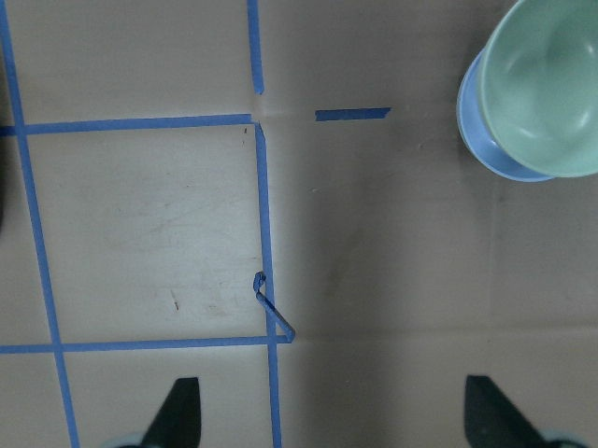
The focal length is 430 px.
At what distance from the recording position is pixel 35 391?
492 millimetres

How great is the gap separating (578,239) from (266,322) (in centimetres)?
34.3

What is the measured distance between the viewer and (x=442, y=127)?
16.89 inches

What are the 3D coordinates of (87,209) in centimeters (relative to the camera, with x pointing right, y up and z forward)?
(-22.3, 1.4, 44.6)

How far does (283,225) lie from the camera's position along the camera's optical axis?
1.477 feet

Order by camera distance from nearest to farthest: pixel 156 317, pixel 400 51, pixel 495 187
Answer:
pixel 400 51 → pixel 495 187 → pixel 156 317

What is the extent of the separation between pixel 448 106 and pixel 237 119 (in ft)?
0.68

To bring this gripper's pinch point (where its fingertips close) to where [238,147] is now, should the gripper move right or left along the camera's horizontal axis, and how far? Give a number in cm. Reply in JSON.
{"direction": "left", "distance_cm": 7.6}

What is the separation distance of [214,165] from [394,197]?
18.7 cm

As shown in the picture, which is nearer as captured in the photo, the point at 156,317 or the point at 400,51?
the point at 400,51

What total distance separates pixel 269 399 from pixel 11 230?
333 millimetres

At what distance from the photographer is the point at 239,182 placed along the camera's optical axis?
0.44 metres

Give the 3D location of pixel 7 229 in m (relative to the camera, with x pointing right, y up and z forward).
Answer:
(-0.310, -0.006, 0.450)

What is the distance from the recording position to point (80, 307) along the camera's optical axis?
470mm

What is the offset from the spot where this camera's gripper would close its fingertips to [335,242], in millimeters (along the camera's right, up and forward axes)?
(23, 39, 294)

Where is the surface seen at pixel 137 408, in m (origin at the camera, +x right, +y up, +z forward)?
(-0.190, -0.213, 0.497)

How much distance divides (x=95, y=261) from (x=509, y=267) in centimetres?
44.0

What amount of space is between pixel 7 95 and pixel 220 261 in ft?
0.87

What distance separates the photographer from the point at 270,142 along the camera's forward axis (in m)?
0.43

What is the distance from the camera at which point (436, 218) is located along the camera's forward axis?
1.473 ft

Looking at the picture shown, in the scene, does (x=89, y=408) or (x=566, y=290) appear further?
(x=89, y=408)

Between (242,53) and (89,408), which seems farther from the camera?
(89,408)

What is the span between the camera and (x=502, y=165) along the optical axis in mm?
381

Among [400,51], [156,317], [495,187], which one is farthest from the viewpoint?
[156,317]

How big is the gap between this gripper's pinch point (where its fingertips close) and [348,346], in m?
0.33

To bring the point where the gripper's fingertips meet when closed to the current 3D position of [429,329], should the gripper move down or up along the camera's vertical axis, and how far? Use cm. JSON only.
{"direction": "down", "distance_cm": 5.9}

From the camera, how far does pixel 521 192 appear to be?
443 mm
